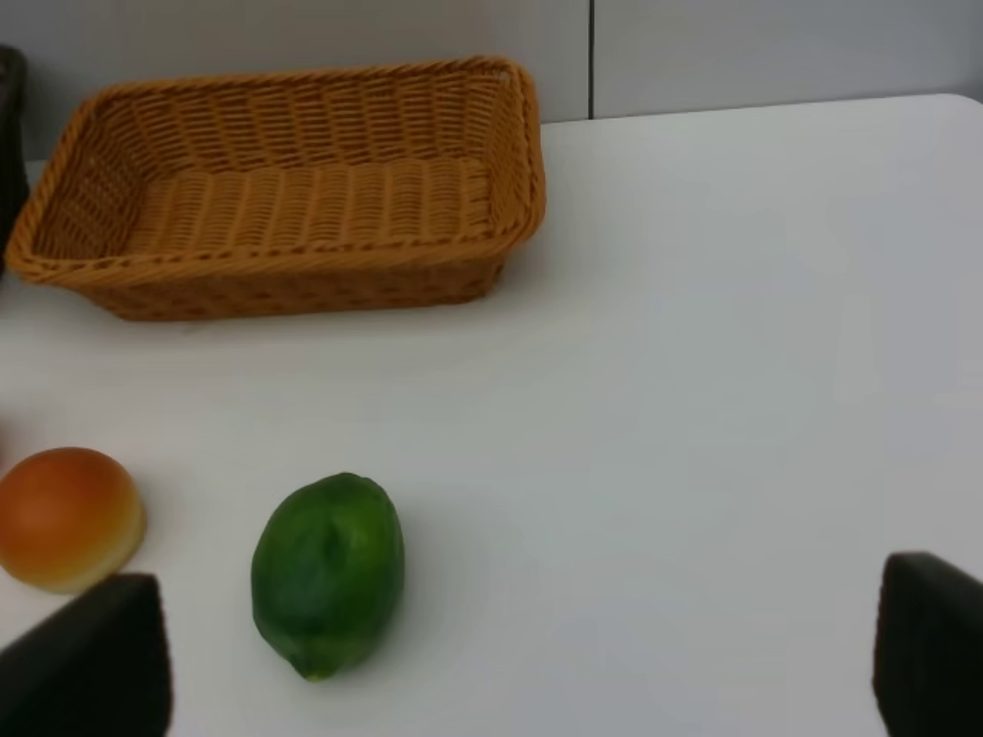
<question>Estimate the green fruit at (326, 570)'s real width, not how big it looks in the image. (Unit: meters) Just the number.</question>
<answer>0.064</answer>
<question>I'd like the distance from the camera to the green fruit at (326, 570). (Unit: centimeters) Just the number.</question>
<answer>37.3</answer>
